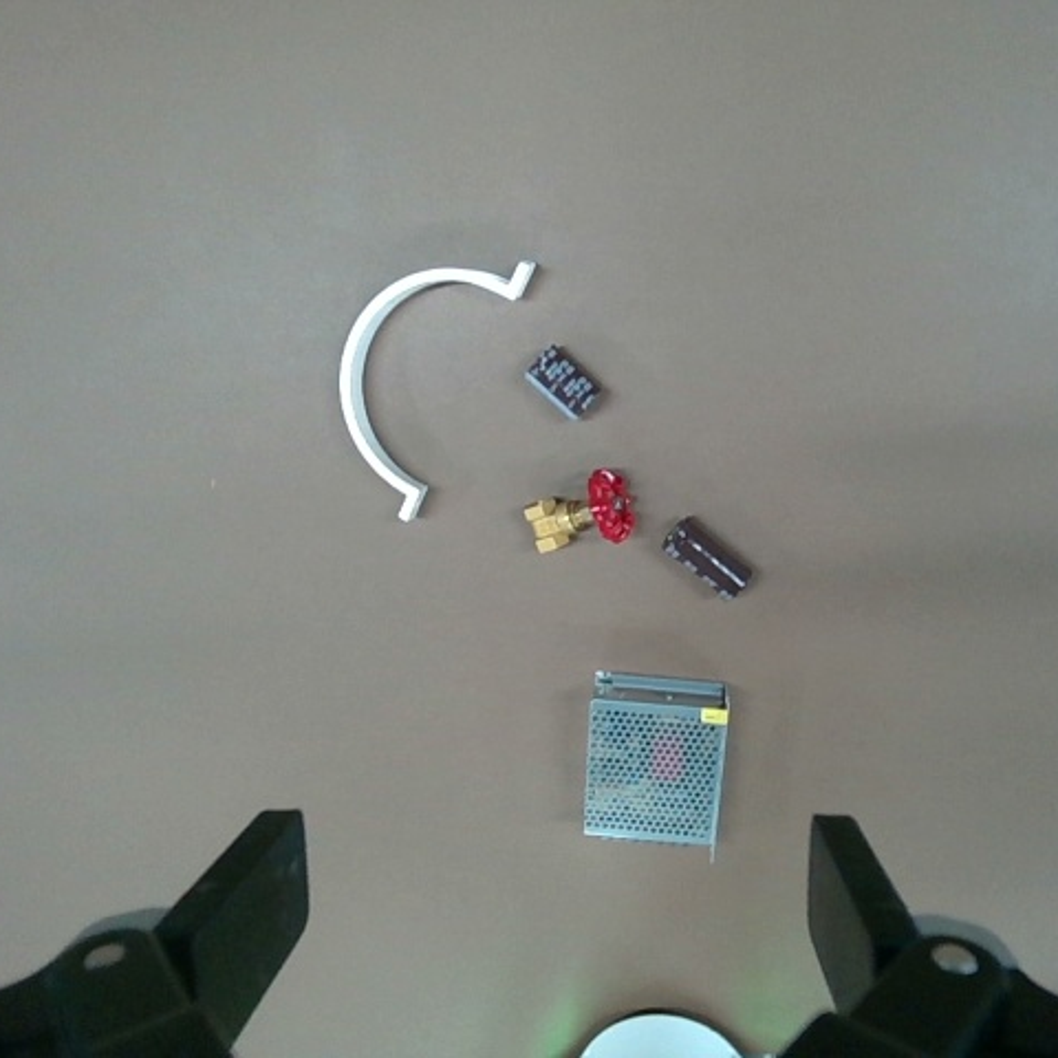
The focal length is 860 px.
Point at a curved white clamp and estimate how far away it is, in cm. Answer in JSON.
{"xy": [362, 336], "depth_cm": 58.7}
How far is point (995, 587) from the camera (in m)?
0.612
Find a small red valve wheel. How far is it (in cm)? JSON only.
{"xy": [611, 505], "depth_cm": 57.6}
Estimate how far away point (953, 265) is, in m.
0.567
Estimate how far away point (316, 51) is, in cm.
56.7
